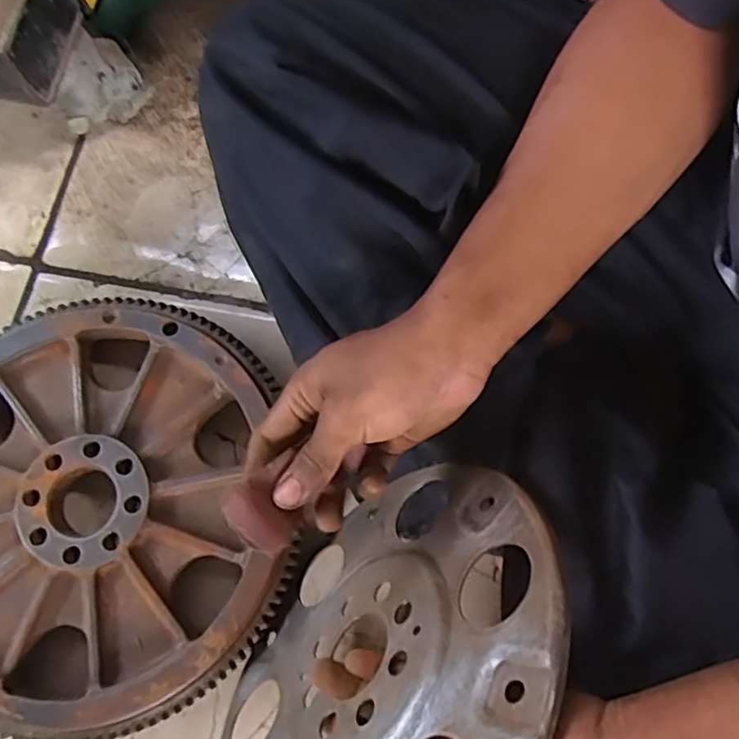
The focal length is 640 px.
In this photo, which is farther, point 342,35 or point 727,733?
point 342,35

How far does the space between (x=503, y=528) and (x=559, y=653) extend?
8.4 centimetres

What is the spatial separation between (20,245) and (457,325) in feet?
1.52

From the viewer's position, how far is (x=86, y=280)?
58.9 cm

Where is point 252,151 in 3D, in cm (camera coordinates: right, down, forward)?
(-6.8, -12.7, 37.8)

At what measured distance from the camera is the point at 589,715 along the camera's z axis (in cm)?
28.0

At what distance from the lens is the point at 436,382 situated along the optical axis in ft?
1.09

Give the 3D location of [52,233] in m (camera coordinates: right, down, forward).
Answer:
(-0.287, -0.123, 0.599)

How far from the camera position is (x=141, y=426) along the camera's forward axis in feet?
1.67

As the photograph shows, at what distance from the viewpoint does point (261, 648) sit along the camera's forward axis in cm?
46.8

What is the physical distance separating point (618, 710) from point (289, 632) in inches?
9.60

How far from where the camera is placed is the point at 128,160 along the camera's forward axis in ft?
2.02

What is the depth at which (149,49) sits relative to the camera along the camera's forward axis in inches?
26.00

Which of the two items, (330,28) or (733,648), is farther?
(330,28)

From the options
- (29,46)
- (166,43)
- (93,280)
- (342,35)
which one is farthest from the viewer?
(166,43)

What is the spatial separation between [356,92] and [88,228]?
35.7 centimetres

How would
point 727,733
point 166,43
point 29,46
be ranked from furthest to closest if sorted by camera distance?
point 166,43
point 29,46
point 727,733

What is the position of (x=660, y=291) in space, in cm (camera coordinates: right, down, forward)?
(18.7, -5.0, 40.2)

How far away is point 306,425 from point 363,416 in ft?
0.18

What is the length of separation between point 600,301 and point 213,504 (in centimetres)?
31.6

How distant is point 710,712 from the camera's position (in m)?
0.26

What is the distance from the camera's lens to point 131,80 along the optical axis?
1.914ft

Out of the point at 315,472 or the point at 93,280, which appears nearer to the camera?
the point at 315,472
